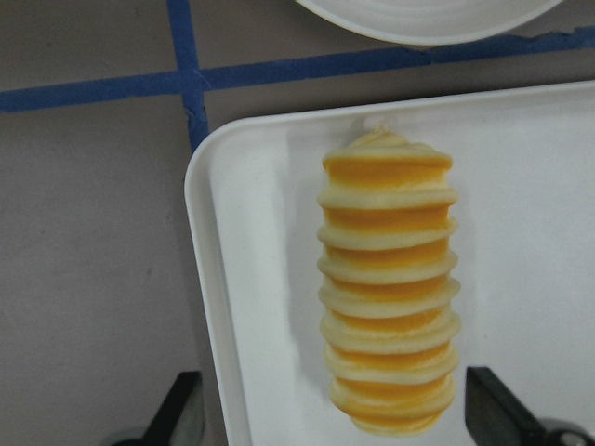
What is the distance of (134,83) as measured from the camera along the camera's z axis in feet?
0.664

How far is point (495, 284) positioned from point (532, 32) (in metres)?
0.129

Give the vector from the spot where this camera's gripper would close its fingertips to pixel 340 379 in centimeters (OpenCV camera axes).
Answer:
(0.9, 2.0, 5.5)

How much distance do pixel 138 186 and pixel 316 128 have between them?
9.3 centimetres

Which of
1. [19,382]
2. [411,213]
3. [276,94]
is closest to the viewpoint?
[411,213]

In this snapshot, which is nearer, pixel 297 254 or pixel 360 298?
pixel 360 298

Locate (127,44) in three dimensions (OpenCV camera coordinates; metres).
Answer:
(-0.079, -0.082, 0.198)

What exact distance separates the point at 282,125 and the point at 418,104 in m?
0.064

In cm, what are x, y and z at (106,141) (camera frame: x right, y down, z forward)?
(-9.3, -3.9, 20.8)

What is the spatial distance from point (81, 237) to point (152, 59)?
3.76 inches

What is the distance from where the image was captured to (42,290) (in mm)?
225

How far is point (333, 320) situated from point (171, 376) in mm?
102

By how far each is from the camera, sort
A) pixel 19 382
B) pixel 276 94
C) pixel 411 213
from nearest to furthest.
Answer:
pixel 411 213 < pixel 276 94 < pixel 19 382

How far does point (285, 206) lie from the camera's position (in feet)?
0.719

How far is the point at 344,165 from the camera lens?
0.614 ft

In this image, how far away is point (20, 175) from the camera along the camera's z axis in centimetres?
21.0

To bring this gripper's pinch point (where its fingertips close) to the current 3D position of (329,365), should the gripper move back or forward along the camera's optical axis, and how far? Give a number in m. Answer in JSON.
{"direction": "forward", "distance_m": 0.055}

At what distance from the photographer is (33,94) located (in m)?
0.201

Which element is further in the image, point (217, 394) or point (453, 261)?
point (217, 394)

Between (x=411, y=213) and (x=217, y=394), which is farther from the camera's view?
(x=217, y=394)

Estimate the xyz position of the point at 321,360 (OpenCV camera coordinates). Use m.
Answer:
(0.012, 0.077, 0.242)

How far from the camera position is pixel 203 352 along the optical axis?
0.239m

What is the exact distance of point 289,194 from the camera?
0.218m

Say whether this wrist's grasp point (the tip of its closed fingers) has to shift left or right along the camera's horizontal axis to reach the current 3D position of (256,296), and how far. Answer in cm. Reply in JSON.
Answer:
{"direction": "left", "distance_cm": 3.5}

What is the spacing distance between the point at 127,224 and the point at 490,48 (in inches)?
7.79

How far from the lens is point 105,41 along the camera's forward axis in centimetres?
19.7

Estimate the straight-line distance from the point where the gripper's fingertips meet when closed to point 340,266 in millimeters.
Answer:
52
